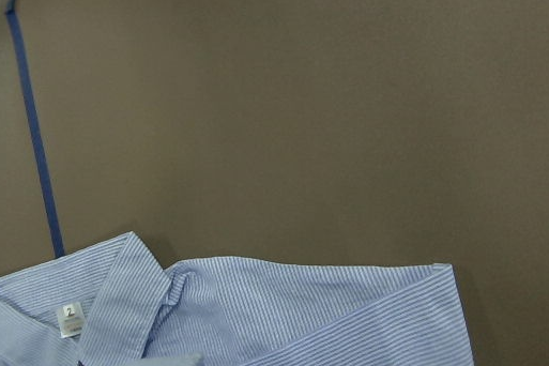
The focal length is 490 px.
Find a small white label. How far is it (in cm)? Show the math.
Location: (71, 317)
Endpoints: (67, 304), (74, 335)
Apparent span = √((74 - 67)² + (335 - 304)²) = 32 px
Actual span ≈ 2.4 cm
Distance from the camera = focal length · actual span / apparent span = 490 · 2.4 / 32 = 36.8 cm
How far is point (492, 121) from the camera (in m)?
0.28
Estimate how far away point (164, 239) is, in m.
0.36
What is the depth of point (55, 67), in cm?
38.7
